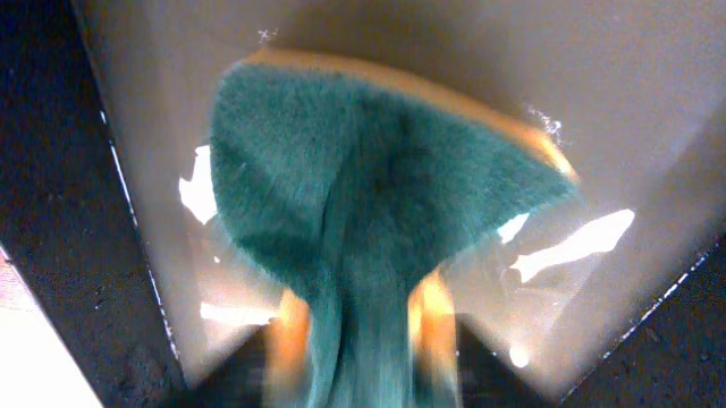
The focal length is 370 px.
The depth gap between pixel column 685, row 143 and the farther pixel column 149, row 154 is 2 centimeters.
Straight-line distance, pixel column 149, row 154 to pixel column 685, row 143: 15 centimeters.
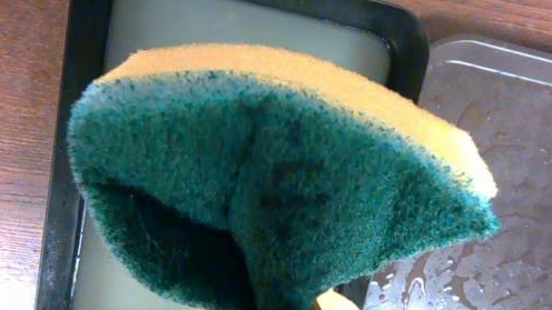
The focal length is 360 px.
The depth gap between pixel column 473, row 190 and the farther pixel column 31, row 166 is 17 centimeters.
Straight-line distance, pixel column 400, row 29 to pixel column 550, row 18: 13 centimeters.
